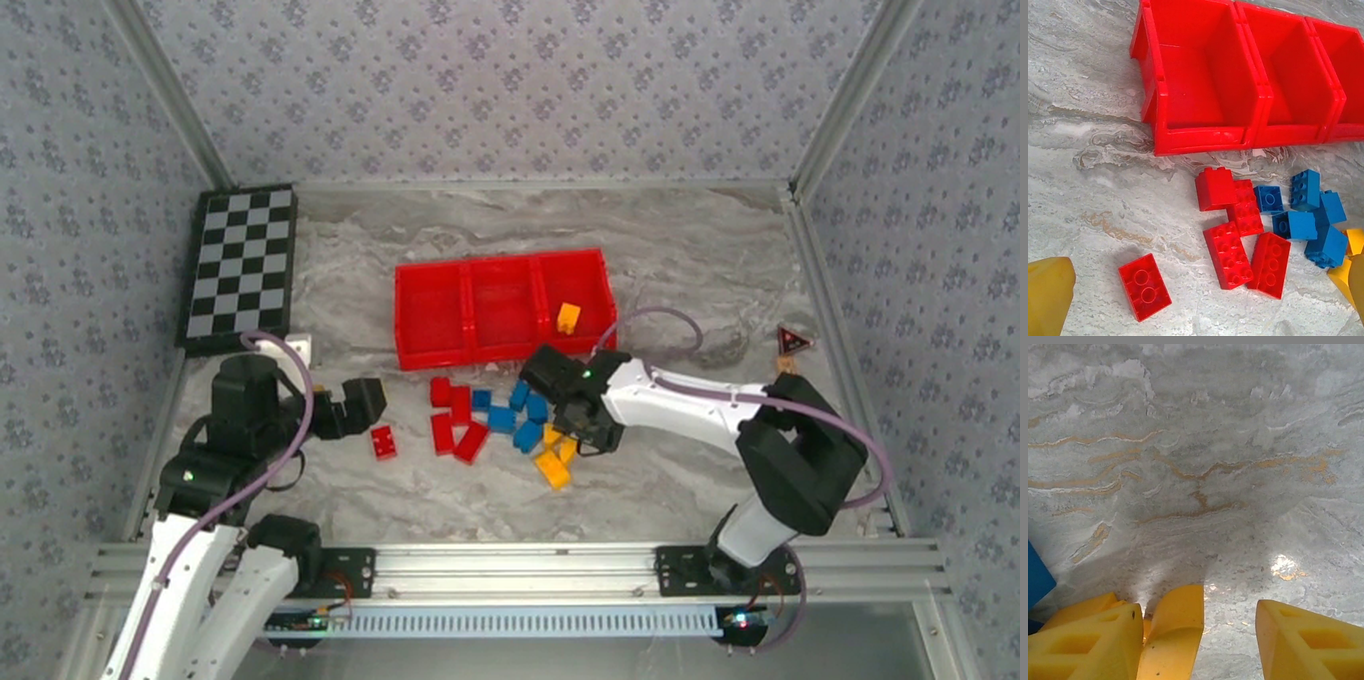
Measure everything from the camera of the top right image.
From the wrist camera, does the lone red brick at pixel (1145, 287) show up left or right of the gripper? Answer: Left
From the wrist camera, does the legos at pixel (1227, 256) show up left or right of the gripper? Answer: Right
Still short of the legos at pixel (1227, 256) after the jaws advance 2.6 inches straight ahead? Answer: Yes
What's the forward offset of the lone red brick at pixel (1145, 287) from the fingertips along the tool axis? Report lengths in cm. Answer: Approx. 10.0 centimeters
